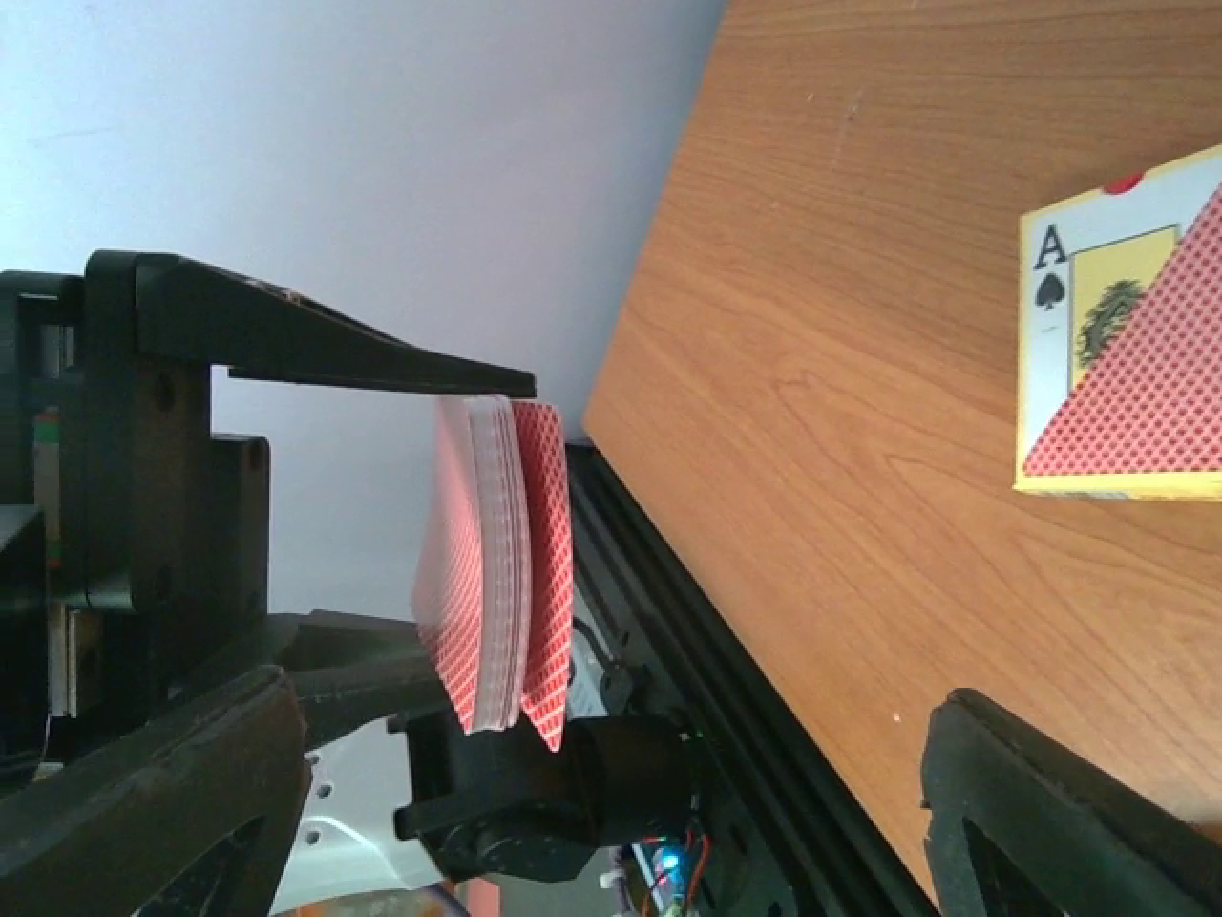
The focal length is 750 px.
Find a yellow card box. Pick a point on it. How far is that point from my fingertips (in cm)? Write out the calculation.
Where the fingertips would meet: pixel (620, 722), depth ≈ 9.5 cm
Yellow card box: pixel (1096, 247), depth ≈ 21.9 cm
Forward = object depth - fingertip depth = 21.9 - 9.5 = 12.4 cm
Right of the fingertips ≈ 14.3 cm
Down from the fingertips ≈ -9.6 cm
Distance = √(forward² + right² + down²) = √(12.4² + 14.3² + (-9.6)²) = 21.2 cm
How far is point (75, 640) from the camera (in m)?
0.144
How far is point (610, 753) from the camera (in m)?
0.365
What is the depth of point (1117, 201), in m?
0.215
